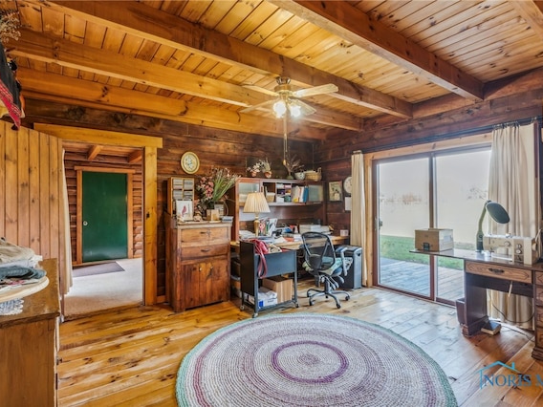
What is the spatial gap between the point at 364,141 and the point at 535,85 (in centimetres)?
210

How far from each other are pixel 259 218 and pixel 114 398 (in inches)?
119

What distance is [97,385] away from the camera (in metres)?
2.18

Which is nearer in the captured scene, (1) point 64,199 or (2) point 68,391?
(2) point 68,391

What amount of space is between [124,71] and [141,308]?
2.72 metres

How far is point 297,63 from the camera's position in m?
2.66

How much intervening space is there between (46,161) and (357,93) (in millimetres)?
3274

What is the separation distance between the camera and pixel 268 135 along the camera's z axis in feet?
15.6

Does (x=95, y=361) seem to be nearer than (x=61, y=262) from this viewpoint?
Yes

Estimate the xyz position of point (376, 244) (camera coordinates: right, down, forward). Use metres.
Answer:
(1.58, 0.61, 4.50)

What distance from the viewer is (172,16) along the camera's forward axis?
2.01 metres

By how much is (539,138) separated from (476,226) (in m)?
1.14

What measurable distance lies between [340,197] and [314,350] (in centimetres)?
281

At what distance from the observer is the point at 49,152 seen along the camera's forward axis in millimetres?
3075

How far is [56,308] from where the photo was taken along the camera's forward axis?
107 centimetres

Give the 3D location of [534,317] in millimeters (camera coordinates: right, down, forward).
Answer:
(2240, 971, 2515)

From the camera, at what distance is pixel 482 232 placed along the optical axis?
3055mm

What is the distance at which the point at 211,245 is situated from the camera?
3790mm

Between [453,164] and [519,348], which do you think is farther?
[453,164]

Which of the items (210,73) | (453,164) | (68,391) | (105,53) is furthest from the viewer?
(453,164)

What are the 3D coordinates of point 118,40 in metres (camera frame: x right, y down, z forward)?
(-1.20, -1.27, 2.35)

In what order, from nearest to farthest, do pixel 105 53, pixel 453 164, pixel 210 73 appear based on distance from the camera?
pixel 105 53
pixel 210 73
pixel 453 164

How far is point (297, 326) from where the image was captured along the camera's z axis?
3.08m
